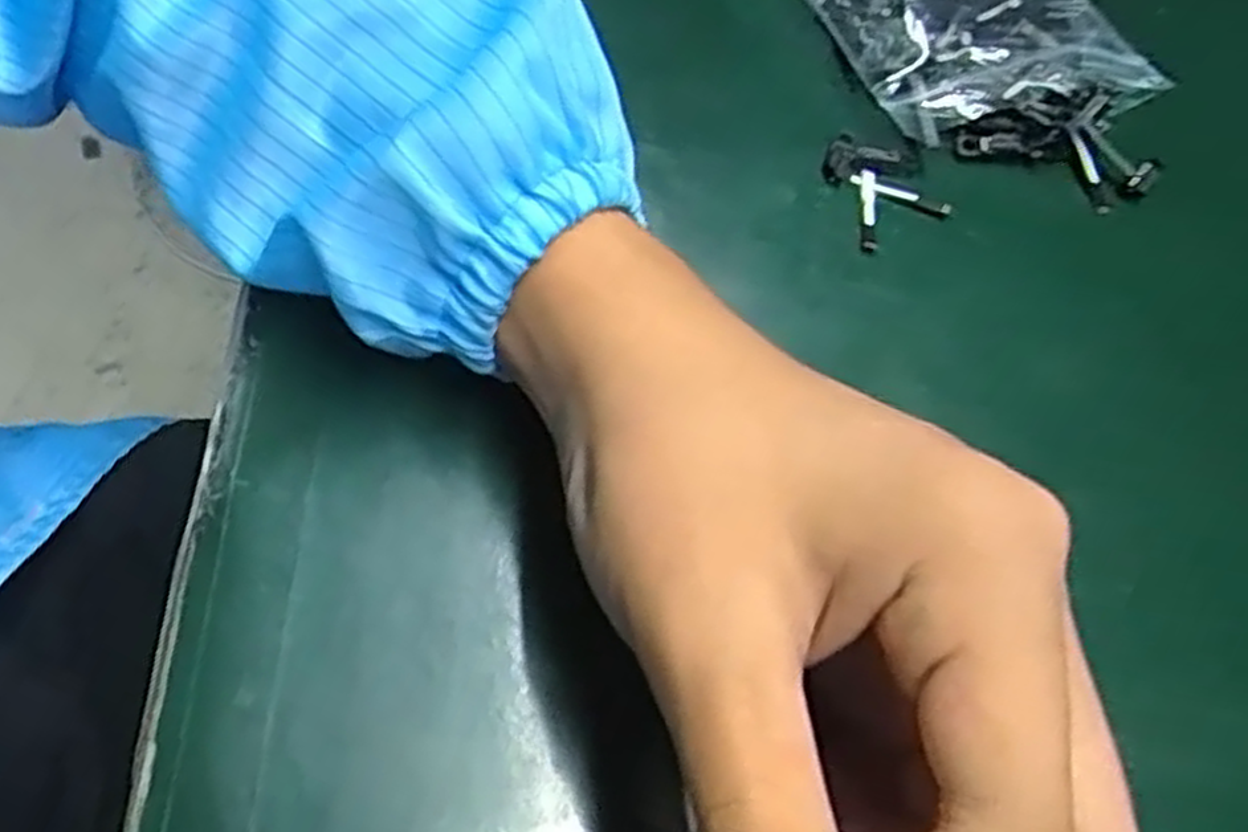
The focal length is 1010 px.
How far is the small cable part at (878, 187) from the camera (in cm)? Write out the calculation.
Edges: (825, 150), (877, 250)
Real span ≈ 3.1 cm
Span in pixels = √((877 - 825)² + (250 - 150)²) = 113 px
Distance from the camera = focal length × real span / span in pixels = 1010 × 3.1 / 113 = 27.7 cm
